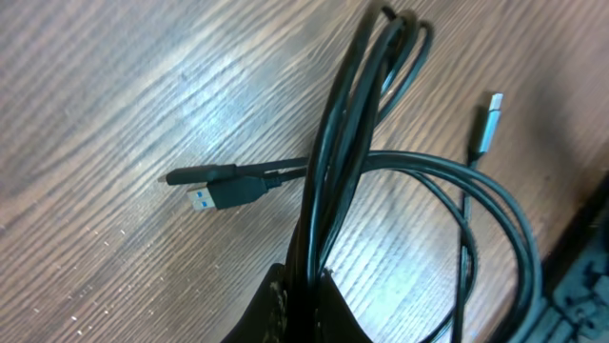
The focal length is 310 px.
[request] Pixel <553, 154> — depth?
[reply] 30.1 centimetres.
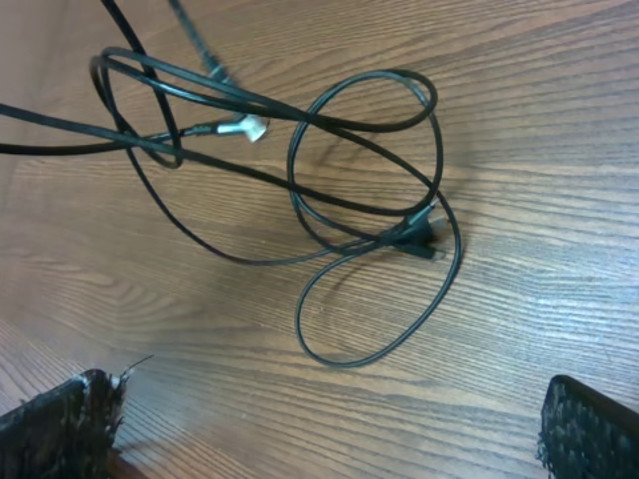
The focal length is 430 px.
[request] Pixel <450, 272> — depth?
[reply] 31.6 centimetres.
